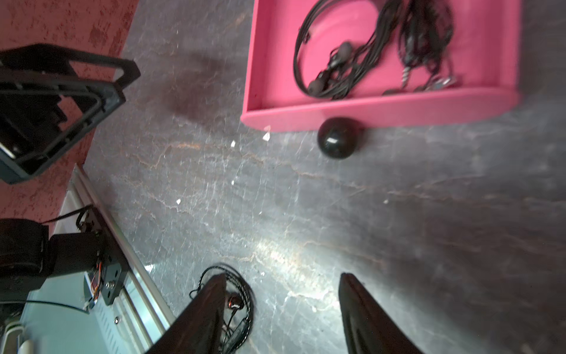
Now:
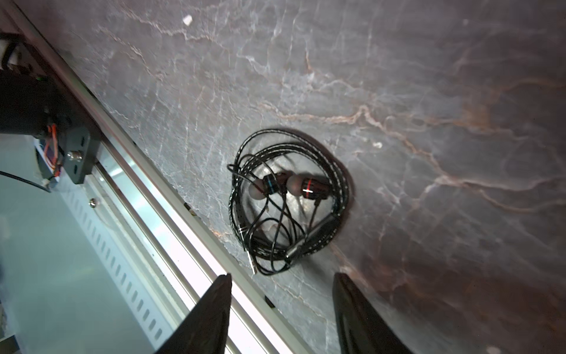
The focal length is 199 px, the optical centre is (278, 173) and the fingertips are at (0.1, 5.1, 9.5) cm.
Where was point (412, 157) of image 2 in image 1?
[277, 280]
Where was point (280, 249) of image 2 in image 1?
[222, 347]
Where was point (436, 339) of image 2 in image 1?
out of view
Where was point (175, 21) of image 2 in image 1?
[173, 201]
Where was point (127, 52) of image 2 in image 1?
[148, 216]
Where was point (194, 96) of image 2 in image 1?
[180, 244]
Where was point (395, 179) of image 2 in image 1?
[272, 294]
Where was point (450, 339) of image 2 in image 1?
out of view
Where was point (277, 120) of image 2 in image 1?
[219, 259]
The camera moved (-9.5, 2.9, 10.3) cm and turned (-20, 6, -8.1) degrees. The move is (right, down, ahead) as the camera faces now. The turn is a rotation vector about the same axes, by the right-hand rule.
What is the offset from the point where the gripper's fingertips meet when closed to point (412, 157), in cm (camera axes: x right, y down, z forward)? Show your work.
Same point in image 1: (277, 280)
Lens distortion: small
With the camera's turn undone = (277, 280) rotated by (20, -6, 8.1) degrees = (248, 200)
Disparity in x = 248 − 412 = -164 px
Pixels from centre = 248 − 278 = -30 px
Depth = (focal length × move right − pixels from centre × move ahead) ÷ disparity = (199 × (-9.5) − (-30) × 10.3) ÷ (-164) = (-1890.5 − (-309)) ÷ (-164) = -1581.5 ÷ (-164) = 9.6 cm
Right of the camera = (x − centre x) × depth ÷ focal length = (412 − 278) × 9.6 ÷ 199 = 6.5 cm
Down from the camera = (y − centre y) × depth ÷ focal length = (157 − 173) × 9.6 ÷ 199 = -0.8 cm
Offset = (right, down, depth) − fingertips = (6.5, -0.8, 9.6) − (0.1, 5.1, 9.5) = (6.4, -5.9, 0.1) cm
Would the fingertips close on that exact spot? no
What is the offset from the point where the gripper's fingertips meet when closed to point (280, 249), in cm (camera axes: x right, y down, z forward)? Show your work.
Same point in image 1: (222, 347)
Lens distortion: small
With the camera's turn undone = (222, 347) rotated by (20, -6, 8.1) degrees = (196, 245)
Disparity in x = 196 − 280 = -84 px
Pixels from centre = 196 − 278 = -82 px
Depth = (focal length × move right − pixels from centre × move ahead) ÷ disparity = (199 × (-9.5) − (-82) × 10.3) ÷ (-84) = (-1890.5 − (-844.6)) ÷ (-84) = -1045.9 ÷ (-84) = 12.5 cm
Right of the camera ≈ 0.1 cm
Down from the camera ≈ 4.5 cm
Offset = (right, down, depth) − fingertips = (0.1, 4.5, 12.5) − (0.1, 5.1, 9.5) = (0.0, -0.6, 3.0) cm
Would the fingertips close on that exact spot? no
